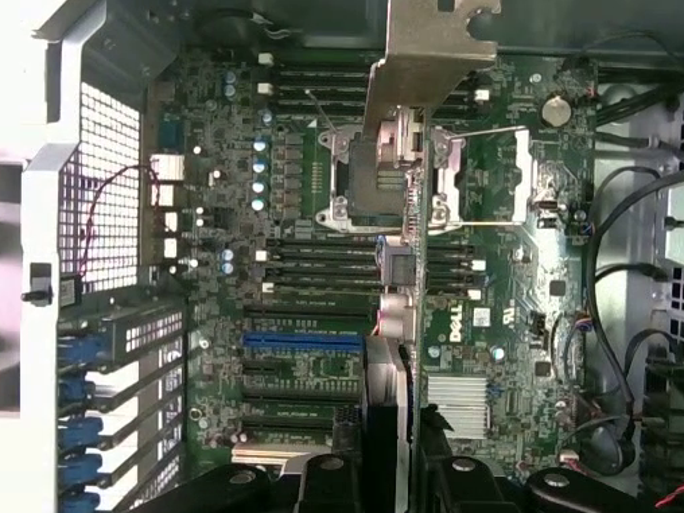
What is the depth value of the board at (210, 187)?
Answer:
38 cm.
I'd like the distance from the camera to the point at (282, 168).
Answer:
38 cm.
